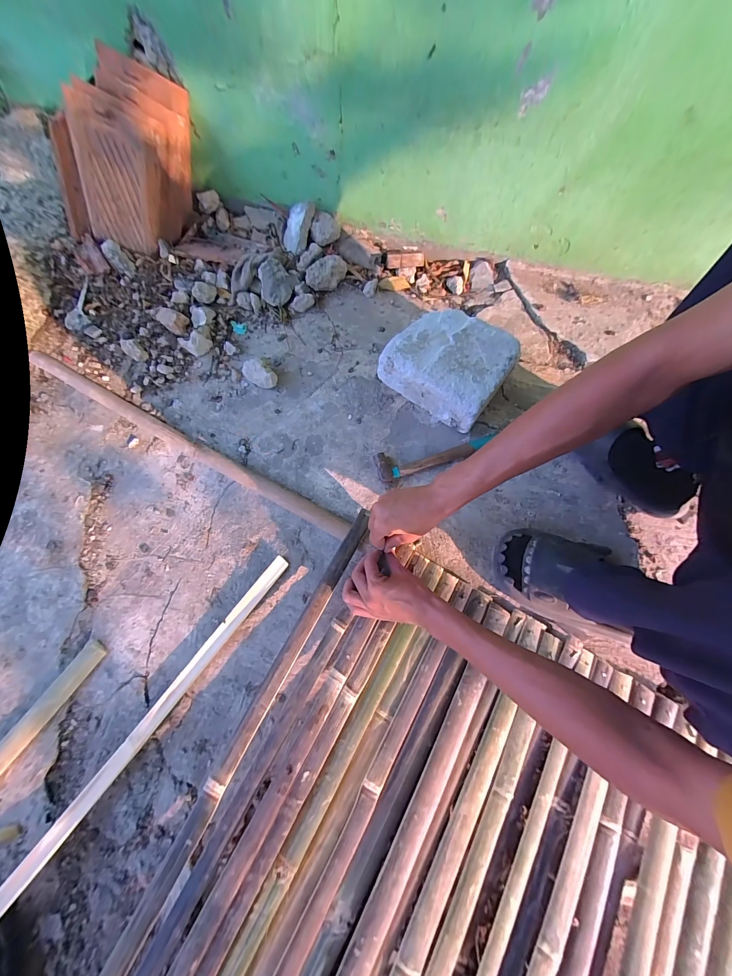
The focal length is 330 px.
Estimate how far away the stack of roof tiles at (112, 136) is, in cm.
75.0
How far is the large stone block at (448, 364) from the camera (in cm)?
65.7
